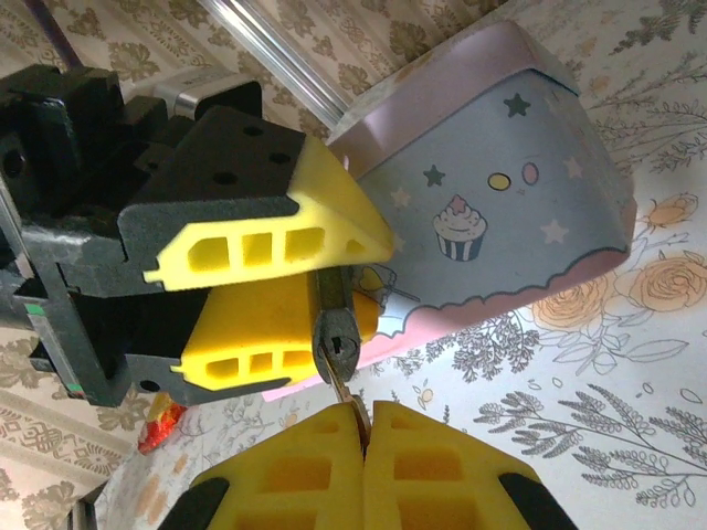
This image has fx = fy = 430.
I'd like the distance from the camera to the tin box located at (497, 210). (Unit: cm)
Approx. 12.3 cm.
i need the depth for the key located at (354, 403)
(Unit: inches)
Approx. 3.6 in.
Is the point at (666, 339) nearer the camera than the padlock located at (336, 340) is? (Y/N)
N.
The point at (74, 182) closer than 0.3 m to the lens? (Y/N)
Y.
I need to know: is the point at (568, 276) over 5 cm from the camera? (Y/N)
Y.
